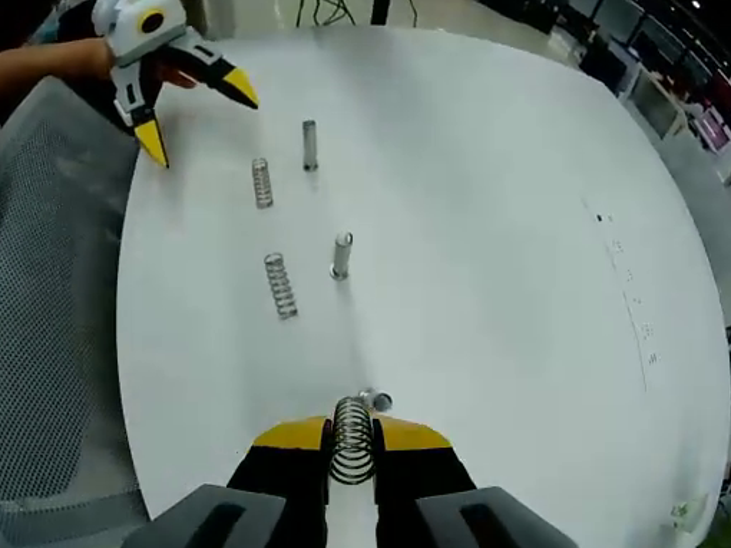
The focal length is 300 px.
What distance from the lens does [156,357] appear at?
199mm

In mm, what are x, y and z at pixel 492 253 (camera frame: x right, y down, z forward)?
(123, -21, 275)

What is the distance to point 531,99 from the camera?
1.377 ft

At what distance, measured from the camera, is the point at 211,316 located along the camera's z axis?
0.219 metres

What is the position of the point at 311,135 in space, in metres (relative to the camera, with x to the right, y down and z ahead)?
(-0.044, -0.119, 0.239)

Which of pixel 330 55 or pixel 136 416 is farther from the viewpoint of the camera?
pixel 330 55

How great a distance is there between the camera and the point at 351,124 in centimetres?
31.9

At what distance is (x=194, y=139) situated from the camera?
28.8 centimetres

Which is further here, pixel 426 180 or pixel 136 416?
pixel 426 180

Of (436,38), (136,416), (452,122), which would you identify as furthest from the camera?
(436,38)

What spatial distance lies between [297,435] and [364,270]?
0.172 meters

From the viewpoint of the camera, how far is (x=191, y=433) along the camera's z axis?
0.181 meters

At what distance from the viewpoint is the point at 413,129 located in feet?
1.078

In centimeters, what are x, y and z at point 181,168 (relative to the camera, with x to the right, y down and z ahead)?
(-19.6, -11.7, 27.1)

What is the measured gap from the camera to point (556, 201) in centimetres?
32.3

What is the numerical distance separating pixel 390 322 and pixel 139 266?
233mm

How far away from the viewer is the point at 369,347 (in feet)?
0.741

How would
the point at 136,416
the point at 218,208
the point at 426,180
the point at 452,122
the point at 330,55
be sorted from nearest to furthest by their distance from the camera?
the point at 136,416
the point at 218,208
the point at 426,180
the point at 452,122
the point at 330,55

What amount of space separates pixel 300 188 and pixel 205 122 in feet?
0.559

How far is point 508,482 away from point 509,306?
0.160 metres

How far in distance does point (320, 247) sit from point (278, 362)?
0.100 m

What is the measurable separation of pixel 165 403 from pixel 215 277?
115 mm
